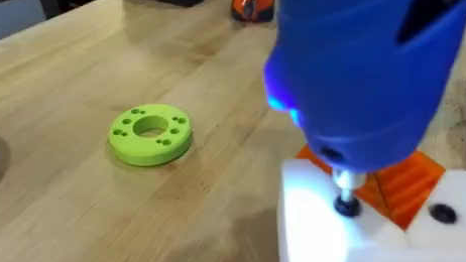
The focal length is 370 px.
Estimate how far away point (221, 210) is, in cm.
34.7
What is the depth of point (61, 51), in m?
0.564
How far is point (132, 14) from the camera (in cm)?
68.9
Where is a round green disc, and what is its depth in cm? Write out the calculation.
Pixel: (150, 133)
Endpoints: (109, 135), (191, 135)
Apparent size = 191 - 109 = 82 px
Actual size ~ 8.6 cm
Distance from the camera = focal length * actual size / apparent size = 370 * 8.6 / 82 = 38.8 cm
